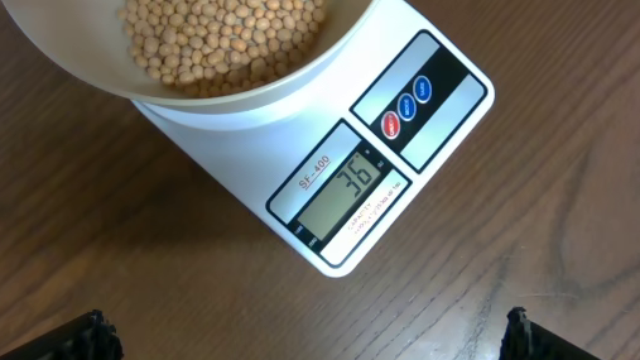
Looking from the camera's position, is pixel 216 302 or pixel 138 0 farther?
pixel 216 302

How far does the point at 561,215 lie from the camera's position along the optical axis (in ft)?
0.838

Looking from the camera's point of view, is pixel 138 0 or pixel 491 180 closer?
pixel 138 0

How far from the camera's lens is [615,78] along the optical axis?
27.0 centimetres

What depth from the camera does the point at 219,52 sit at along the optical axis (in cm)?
21.5

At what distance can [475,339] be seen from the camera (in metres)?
0.243

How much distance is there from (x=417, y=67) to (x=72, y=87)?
21.6 centimetres

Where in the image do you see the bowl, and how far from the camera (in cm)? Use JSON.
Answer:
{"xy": [360, 20], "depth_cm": 16.1}

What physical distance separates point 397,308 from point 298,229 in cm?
7.8

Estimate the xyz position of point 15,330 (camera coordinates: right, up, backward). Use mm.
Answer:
(-183, -90, -237)

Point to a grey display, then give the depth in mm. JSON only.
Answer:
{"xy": [345, 185], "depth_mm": 238}

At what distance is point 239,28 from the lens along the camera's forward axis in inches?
8.60

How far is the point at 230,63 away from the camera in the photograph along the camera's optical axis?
215 millimetres

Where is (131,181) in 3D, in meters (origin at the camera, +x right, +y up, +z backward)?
(-0.117, -0.001, -0.252)

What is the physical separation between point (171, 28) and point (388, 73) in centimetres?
12.3

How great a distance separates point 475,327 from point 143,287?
0.202 meters

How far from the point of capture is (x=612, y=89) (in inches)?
10.57

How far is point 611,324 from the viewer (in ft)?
0.809
